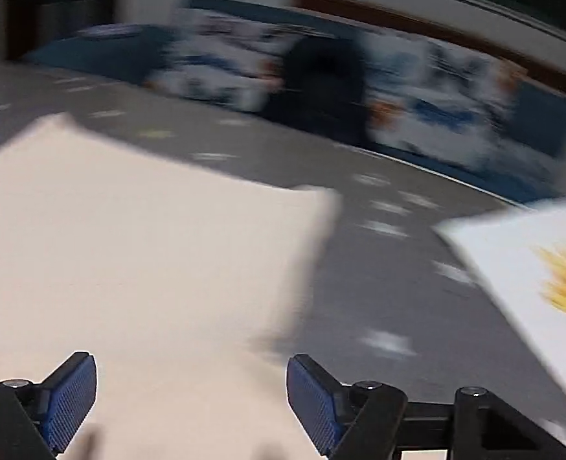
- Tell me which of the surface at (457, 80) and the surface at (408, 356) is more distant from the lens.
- the surface at (457, 80)
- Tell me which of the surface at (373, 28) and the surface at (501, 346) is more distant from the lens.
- the surface at (373, 28)
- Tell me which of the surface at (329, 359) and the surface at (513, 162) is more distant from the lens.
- the surface at (513, 162)
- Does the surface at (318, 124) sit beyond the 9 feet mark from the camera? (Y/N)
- N
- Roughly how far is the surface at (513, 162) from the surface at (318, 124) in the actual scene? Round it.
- 3 feet
